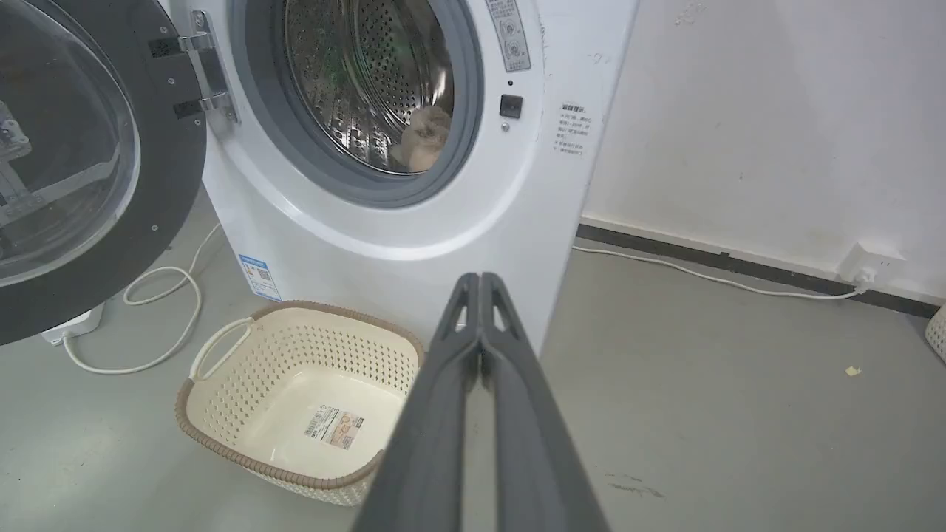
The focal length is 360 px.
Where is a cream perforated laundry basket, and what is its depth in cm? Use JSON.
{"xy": [290, 408], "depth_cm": 60.1}
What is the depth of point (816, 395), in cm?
66.0
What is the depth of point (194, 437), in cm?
41.3
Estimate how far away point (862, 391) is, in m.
0.666
